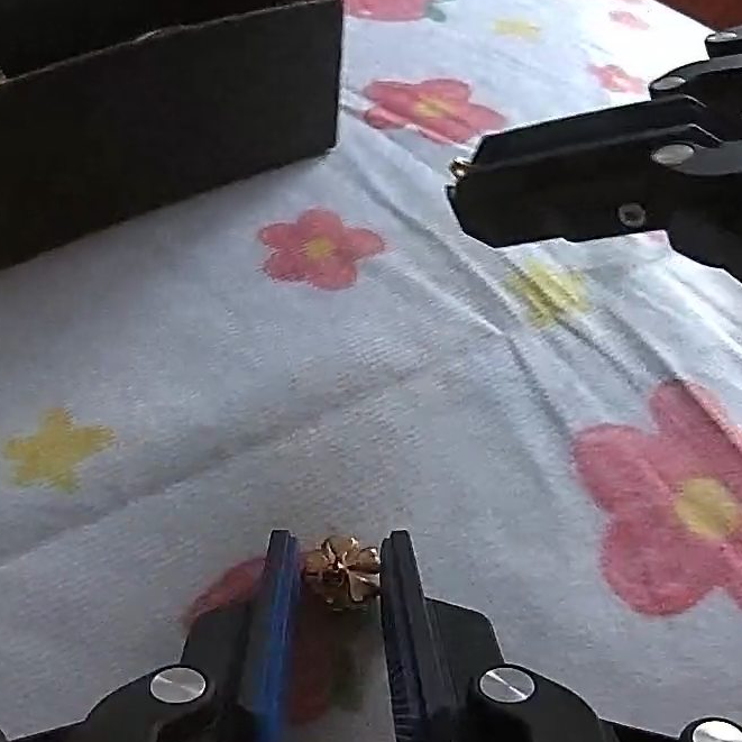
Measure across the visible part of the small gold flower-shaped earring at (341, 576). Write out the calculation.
True size ≈ 1.4 cm
Opposite edges: (341, 537), (341, 611)
Size in pixels = 611 - 537 = 74 px
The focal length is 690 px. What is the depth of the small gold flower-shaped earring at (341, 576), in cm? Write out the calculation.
Depth = focal length · true size / size in pixels = 690 · 1.4 / 74 = 13.1 cm
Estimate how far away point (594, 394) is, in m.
0.162
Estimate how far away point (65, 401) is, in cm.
15.5
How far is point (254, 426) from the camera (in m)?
0.153
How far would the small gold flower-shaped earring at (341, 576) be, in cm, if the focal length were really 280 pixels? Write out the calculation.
Depth = focal length · true size / size in pixels = 280 · 1.4 / 74 = 5.3 cm
